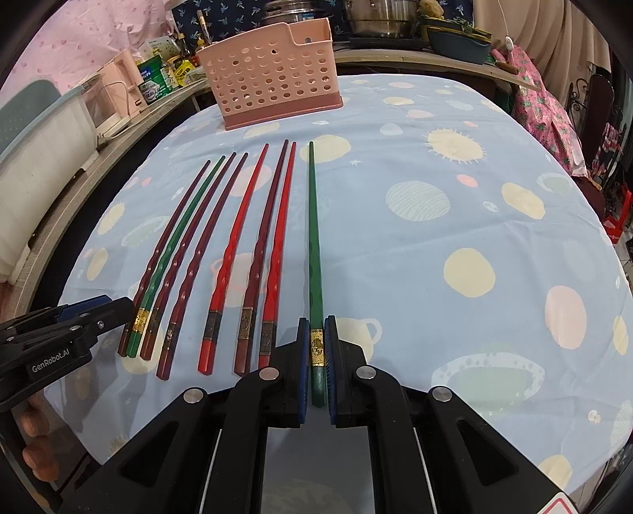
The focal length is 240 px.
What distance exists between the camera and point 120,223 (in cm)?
24.5

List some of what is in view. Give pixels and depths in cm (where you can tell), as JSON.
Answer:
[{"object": "back shelf", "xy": [173, 96]}, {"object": "pink perforated holder", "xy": [273, 79], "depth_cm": 25.9}]

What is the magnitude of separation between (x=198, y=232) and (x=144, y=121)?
16.17 inches

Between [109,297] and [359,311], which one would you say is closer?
[359,311]

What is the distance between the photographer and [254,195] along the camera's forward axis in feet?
0.673

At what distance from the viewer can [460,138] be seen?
0.694 ft

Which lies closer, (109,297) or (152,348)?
(152,348)

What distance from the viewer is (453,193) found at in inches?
6.60

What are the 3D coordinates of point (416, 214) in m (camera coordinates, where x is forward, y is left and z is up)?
(0.162, -0.070, 0.037)

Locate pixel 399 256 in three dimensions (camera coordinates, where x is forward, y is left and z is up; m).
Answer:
(0.146, -0.050, 0.006)

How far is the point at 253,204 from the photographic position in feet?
0.651

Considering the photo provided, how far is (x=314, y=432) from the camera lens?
0.323ft

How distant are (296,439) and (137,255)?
218mm

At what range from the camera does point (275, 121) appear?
300 mm

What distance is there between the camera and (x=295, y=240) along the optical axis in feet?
0.550

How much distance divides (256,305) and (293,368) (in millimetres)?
72

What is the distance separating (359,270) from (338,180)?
0.089m

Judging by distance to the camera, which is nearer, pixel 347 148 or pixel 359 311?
pixel 359 311
